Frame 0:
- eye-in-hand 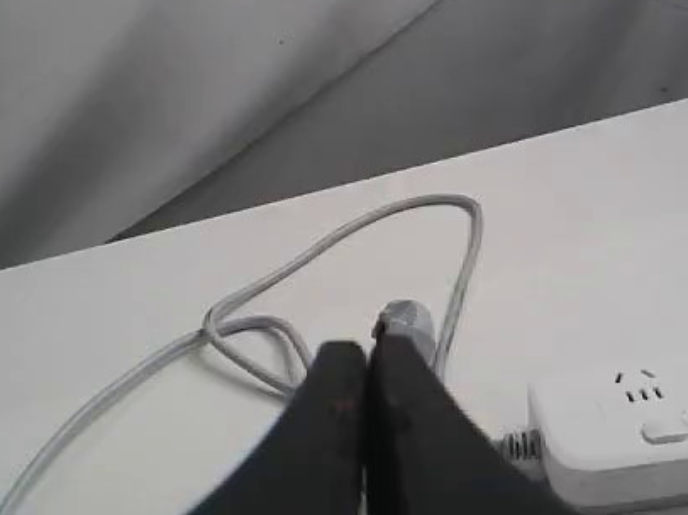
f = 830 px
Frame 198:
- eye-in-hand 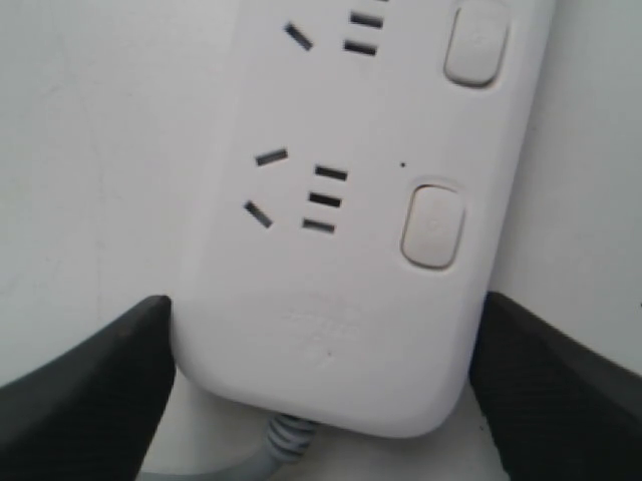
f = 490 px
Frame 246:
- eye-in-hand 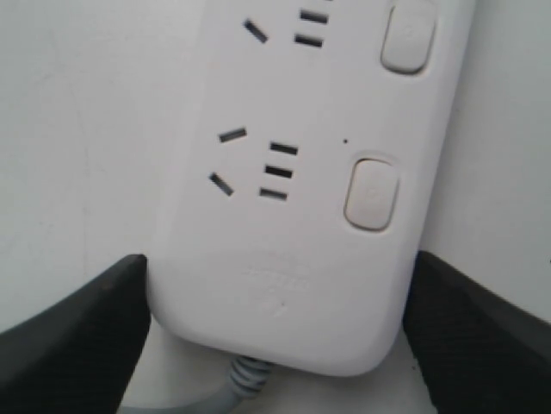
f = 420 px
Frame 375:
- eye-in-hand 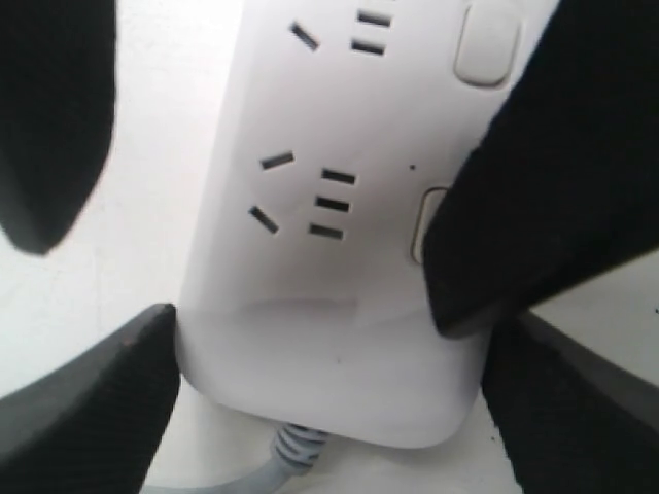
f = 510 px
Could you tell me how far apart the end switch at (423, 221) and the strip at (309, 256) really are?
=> 0.025 m
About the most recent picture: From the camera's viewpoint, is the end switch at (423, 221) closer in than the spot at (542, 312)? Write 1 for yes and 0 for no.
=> 1
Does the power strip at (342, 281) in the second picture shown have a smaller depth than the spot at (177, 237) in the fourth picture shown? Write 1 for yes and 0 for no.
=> 1
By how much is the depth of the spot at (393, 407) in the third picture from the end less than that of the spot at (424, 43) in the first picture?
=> 0.826 m
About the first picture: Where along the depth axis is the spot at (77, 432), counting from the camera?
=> 0.481 m
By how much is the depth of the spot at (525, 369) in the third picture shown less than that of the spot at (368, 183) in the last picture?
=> 0.038 m
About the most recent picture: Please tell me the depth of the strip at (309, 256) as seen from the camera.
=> 0.107 m
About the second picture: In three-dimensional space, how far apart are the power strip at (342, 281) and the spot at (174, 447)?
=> 0.076 m
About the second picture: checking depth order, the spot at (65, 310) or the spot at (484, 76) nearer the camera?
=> The spot at (484, 76)
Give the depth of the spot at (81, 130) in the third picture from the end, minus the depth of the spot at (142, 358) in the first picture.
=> -0.388 m
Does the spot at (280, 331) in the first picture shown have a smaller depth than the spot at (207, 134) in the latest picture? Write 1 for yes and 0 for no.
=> 0
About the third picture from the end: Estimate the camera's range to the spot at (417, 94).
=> 0.110 m
